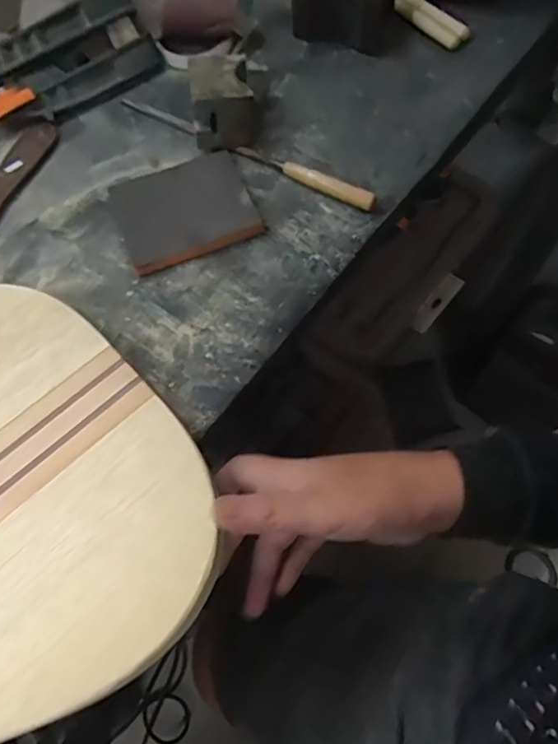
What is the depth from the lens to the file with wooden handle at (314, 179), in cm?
49.3
